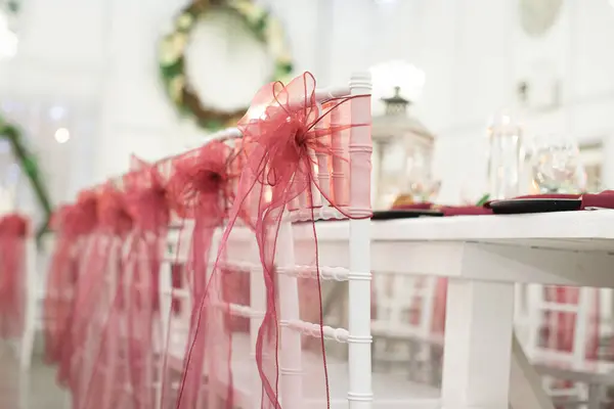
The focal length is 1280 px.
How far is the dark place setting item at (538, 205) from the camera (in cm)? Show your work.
Opposite edges: (483, 206), (582, 200)
True size ≈ 12.7 cm
Size in the image = sqrt((582 - 483)^2 + (206 - 200)^2) = 99 px
Distance from the camera = focal length * true size / size in the image = 1280 * 12.7 / 99 = 164.2 cm
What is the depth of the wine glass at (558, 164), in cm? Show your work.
Opposite edges: (558, 134), (558, 193)
True size ≈ 9.9 cm
Size in the image = 193 - 134 = 59 px
Distance from the camera = focal length * true size / size in the image = 1280 * 9.9 / 59 = 214.8 cm
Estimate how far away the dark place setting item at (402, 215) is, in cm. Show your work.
Opposite edges: (371, 216), (442, 212)
True size ≈ 11.0 cm
Size in the image = sqrt((442 - 371)^2 + (216 - 212)^2) = 71 px
Distance from the camera = focal length * true size / size in the image = 1280 * 11.0 / 71 = 198.3 cm
